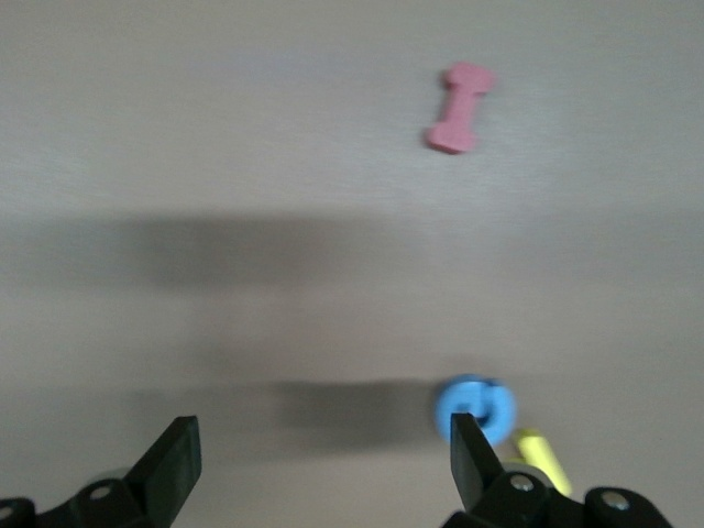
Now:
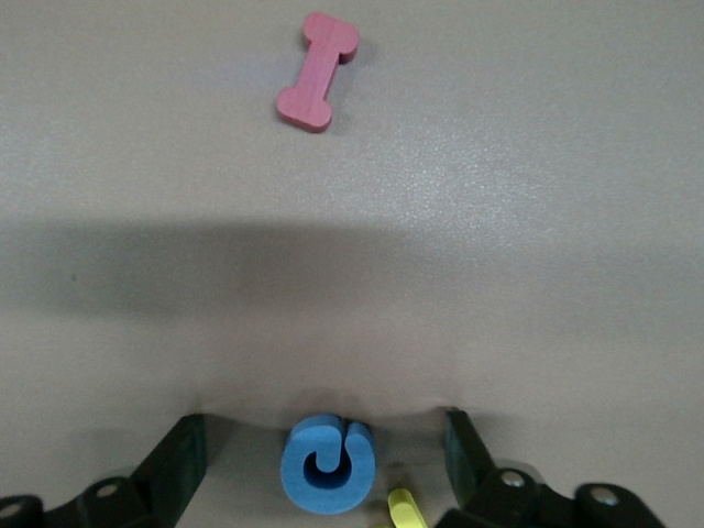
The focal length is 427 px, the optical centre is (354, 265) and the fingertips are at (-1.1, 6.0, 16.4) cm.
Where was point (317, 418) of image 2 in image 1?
[462, 378]
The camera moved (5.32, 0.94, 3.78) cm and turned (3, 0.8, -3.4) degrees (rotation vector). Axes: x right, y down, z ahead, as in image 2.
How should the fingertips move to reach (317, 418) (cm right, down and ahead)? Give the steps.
Same point in image 1: (462, 378)
Lens distortion: small
Without the rotation = (462, 378) rotated by (-3, -0.8, 3.4) degrees = (450, 408)
Parallax in x = 450 − 317 = 133 px
Pixels from centre = 450 − 354 = 96 px
Depth = (focal length × move right − pixels from centre × move ahead) ÷ parallax = (427 × 5.32 − 96 × 3.78) ÷ 133 = (2271.64 − 362.88) ÷ 133 = 1908.76 ÷ 133 = 14.4 cm
Right of the camera = (x − centre x) × depth ÷ focal length = (317 − 354) × 14.4 ÷ 427 = -1.2 cm
Down from the camera = (y − centre y) × depth ÷ focal length = (418 − 265) × 14.4 ÷ 427 = 5.2 cm
Offset = (right, down, depth) − fingertips = (-1.2, 5.2, 14.4) − (-1.1, 6.0, 16.4) = (-0.1, -0.8, -2.0) cm
Between the fingers? maybe
